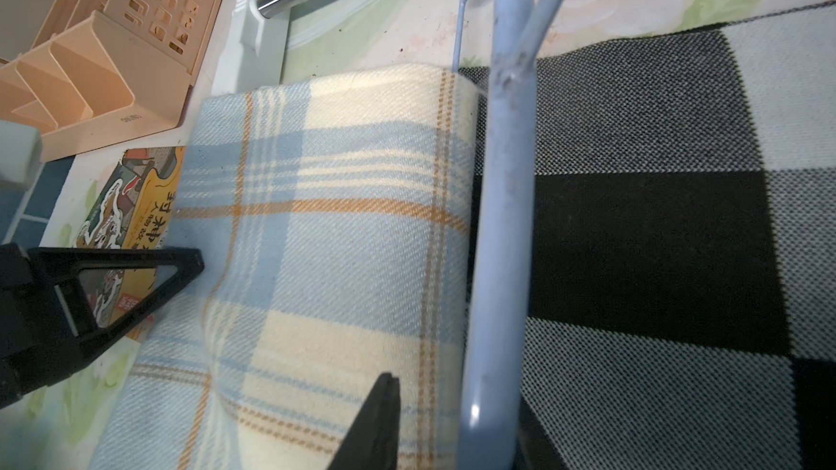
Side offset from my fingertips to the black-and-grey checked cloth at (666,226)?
right by 11.2 centimeters
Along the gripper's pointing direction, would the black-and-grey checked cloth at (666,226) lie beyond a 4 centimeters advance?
yes
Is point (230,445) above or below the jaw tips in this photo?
below
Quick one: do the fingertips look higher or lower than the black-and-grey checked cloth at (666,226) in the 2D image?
lower
